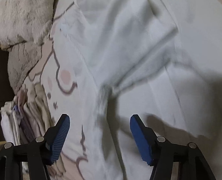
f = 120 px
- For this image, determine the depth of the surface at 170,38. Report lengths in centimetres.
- Somewhere near 11.0 centimetres.
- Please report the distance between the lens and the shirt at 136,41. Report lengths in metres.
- Depth: 0.132 metres.
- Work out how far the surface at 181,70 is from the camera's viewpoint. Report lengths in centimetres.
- It's about 10.7 centimetres away.
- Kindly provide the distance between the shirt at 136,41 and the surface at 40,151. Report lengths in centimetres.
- Around 14.9 centimetres.
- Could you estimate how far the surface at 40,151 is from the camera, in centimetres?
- About 6.5 centimetres.
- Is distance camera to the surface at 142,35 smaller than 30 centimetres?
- Yep.
